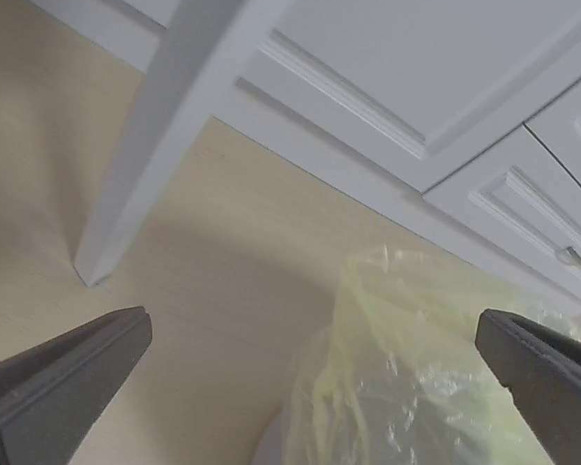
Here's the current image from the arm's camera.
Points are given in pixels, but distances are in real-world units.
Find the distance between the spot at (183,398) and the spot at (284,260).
~0.192 metres
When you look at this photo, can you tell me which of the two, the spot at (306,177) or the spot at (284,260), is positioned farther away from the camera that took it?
Farther: the spot at (306,177)
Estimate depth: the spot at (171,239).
0.362 metres.
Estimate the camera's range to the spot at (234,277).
0.387 metres.
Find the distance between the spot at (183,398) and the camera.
Roughly 0.304 metres.
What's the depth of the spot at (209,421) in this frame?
Its depth is about 0.306 metres.
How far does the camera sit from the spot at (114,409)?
I'd say 0.268 metres.
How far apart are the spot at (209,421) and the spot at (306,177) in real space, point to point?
It's about 0.339 metres.
